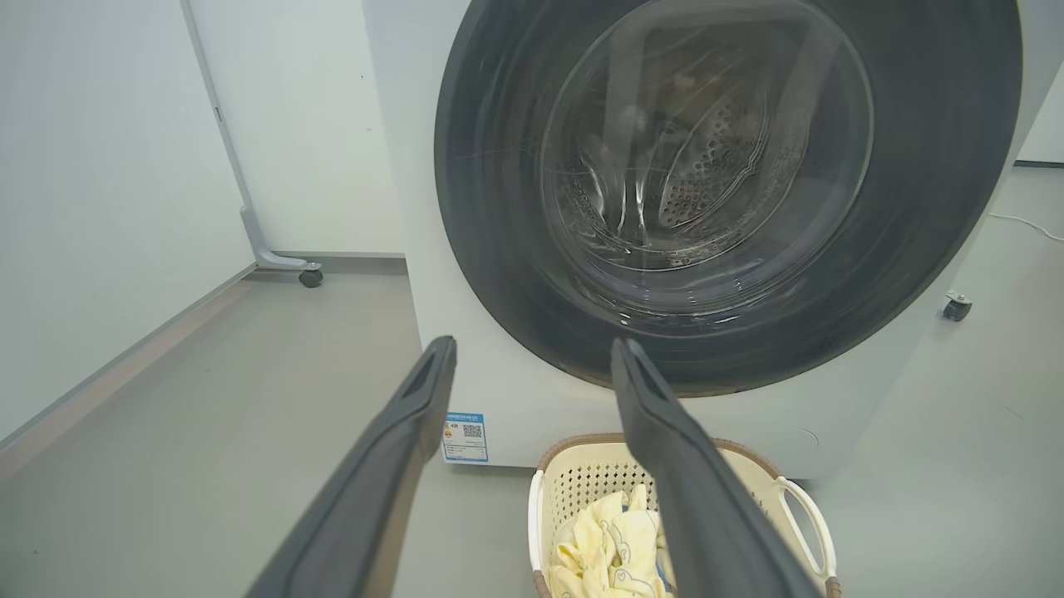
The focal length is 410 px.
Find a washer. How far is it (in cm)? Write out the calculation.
Pixel: (700, 171)
Edges: (406, 239), (967, 239)
Span in pixels = 967 - 406 = 561 px
Real span ≈ 51.4 cm
Depth = focal length × real span / span in pixels = 410 × 51.4 / 561 = 37.6 cm
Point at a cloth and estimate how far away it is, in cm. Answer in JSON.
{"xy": [611, 549], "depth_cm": 44.2}
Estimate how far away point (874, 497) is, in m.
0.573
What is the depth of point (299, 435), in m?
0.695
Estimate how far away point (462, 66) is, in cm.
31.1
